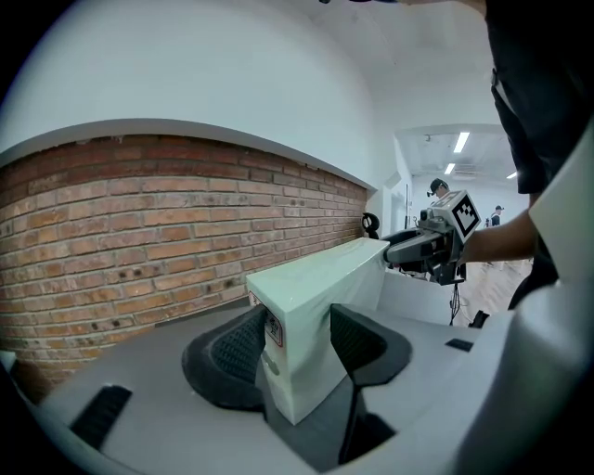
The box at x=316, y=307 is at a depth of 0.09 m.
A straight line from the spot at x=383, y=156 to the box at x=316, y=307 would be 1.83 m long.
In this image, the depth of the spot at x=396, y=220 is roughly 2.38 m.
The straight-line distance between the spot at x=396, y=220 and the spot at x=246, y=288 is 2.81 m.
In the depth comparison of the spot at x=246, y=288 and the spot at x=383, y=156, the closer one is the spot at x=246, y=288.
Seen from the camera, the spot at x=364, y=214 lies at a depth of 1.27 m.
